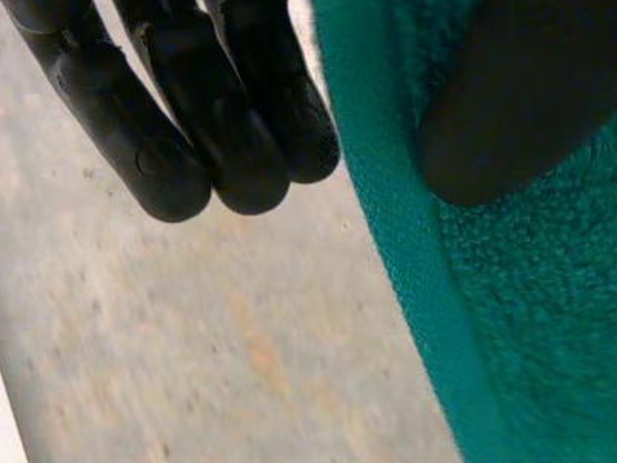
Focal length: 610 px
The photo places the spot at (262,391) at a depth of 51.2 cm.
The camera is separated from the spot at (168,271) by 56.4 cm.
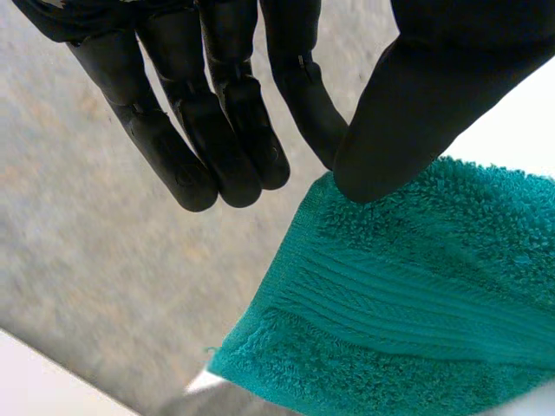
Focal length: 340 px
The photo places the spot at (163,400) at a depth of 58.0 cm.
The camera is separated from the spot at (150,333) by 55.5 cm.
